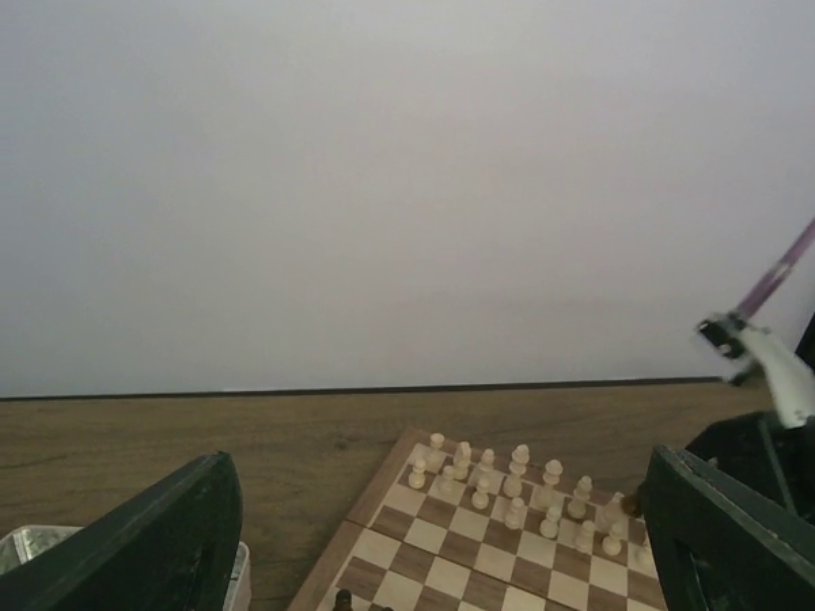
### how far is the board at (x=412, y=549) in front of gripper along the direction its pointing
Approx. 0.236 metres.

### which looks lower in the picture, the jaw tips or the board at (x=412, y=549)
The board at (x=412, y=549).

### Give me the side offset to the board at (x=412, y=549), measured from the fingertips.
Left 0.024 metres.

